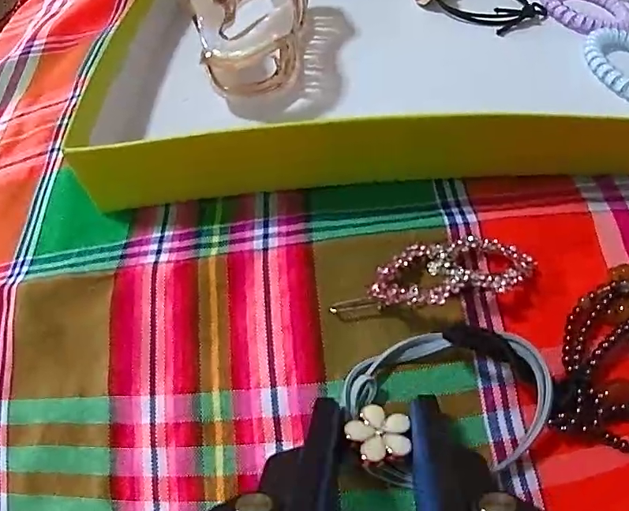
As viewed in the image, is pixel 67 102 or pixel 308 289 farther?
pixel 67 102

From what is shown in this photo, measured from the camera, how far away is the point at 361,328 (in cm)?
13.7

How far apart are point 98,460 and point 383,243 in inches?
4.33

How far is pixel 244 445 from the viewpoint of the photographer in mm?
124

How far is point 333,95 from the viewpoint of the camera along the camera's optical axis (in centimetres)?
18.6

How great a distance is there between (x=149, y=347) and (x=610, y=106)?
19.9 centimetres

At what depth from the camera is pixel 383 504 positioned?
111mm

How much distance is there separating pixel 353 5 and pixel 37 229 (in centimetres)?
17.9

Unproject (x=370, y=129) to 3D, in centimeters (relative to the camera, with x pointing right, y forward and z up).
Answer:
(1.6, 13.7, 3.7)

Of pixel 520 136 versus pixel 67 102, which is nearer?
pixel 520 136

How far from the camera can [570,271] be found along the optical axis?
0.448 feet

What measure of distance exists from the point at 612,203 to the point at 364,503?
0.423ft

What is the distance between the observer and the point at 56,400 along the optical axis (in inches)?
5.33

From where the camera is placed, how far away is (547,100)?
175 mm

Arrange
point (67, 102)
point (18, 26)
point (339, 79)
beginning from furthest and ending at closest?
point (18, 26), point (67, 102), point (339, 79)

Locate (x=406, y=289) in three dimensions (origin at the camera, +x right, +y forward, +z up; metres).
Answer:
(0.026, 0.136, -0.010)

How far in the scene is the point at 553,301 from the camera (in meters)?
0.133

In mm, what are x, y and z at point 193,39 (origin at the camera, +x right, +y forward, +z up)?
(-63, 225, 110)

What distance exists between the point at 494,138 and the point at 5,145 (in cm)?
22.5

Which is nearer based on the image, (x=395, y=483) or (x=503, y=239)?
(x=395, y=483)

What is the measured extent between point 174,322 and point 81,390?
38 millimetres

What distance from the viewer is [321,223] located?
0.155 m

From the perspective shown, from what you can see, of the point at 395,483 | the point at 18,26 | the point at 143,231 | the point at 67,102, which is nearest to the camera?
the point at 395,483
